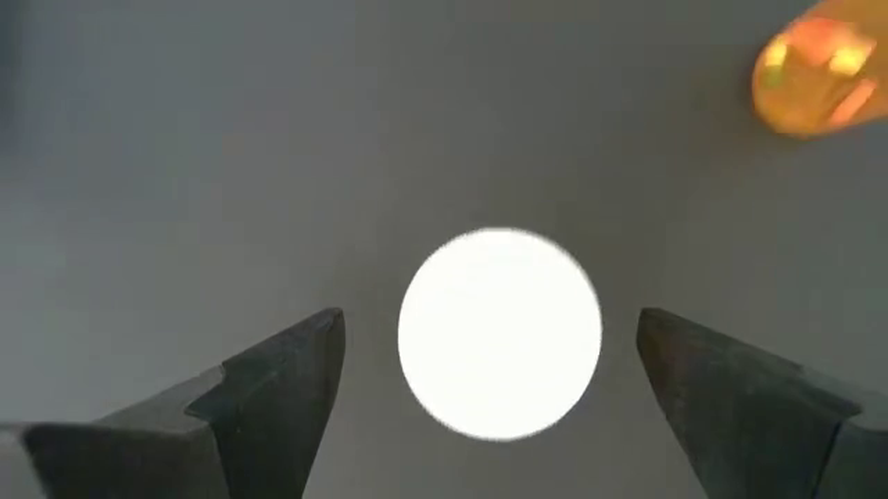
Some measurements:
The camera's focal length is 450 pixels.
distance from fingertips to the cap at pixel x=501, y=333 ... 0.011 metres
